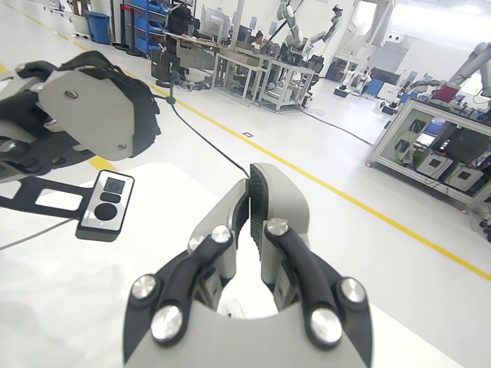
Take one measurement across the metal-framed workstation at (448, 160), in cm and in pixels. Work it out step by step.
Real size ≈ 85.0 cm
Edge pixels: (435, 189), (468, 118)
Size in the image = √((468 − 435)² + (189 − 118)²) = 78 px
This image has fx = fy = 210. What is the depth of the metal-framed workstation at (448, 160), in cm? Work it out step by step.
Distance = focal length × real size / size in the image = 210 × 85.0 / 78 = 228.8 cm
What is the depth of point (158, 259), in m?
0.366
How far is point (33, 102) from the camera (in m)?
0.113
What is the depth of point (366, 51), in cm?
553.7
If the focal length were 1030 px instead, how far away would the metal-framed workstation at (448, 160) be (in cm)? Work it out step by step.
Distance = focal length × real size / size in the image = 1030 × 85.0 / 78 = 1122.4 cm
